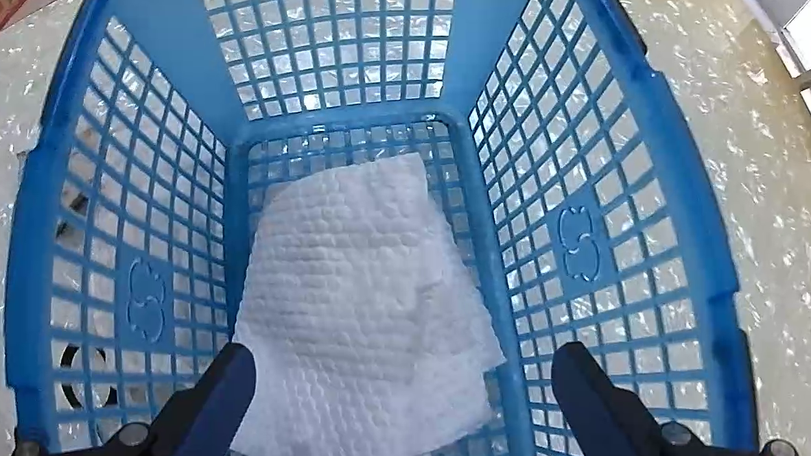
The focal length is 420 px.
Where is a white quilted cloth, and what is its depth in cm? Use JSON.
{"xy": [368, 307], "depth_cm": 14.3}
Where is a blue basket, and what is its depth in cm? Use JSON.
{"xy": [80, 54], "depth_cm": 9.5}
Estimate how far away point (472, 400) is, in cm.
15.1
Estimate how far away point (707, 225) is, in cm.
8.0
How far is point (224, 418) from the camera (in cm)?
8.7
